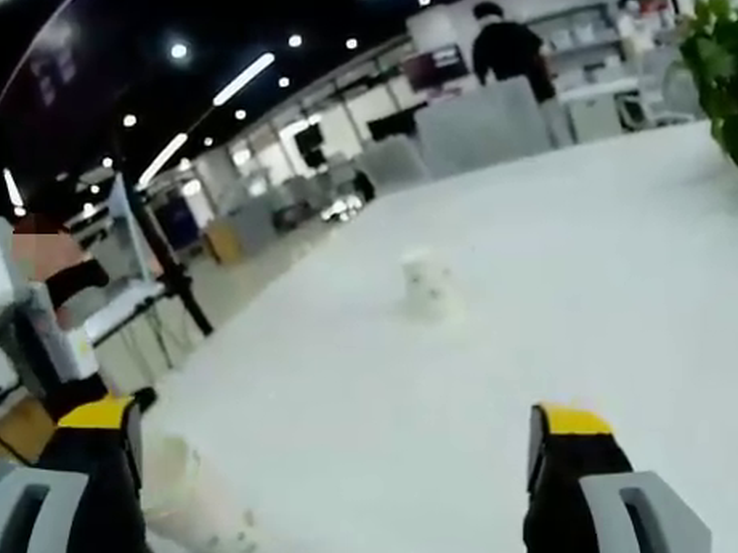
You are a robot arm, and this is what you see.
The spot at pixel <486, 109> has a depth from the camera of 98 centimetres.
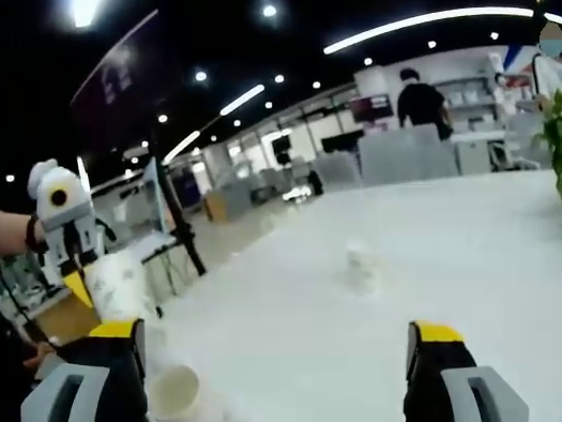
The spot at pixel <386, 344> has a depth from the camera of 24 centimetres.
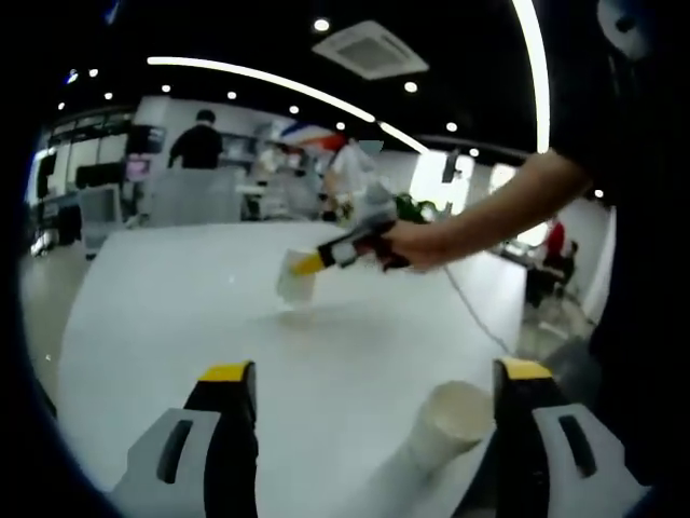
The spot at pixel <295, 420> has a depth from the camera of 22 centimetres.
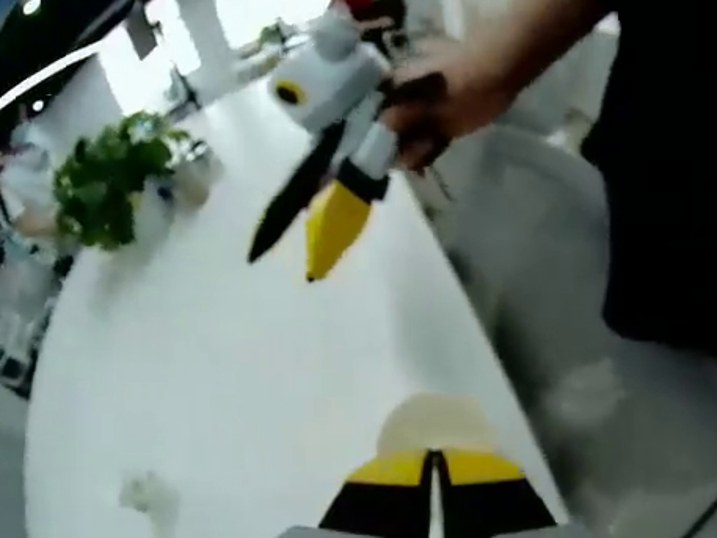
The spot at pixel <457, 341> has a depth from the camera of 31 centimetres.
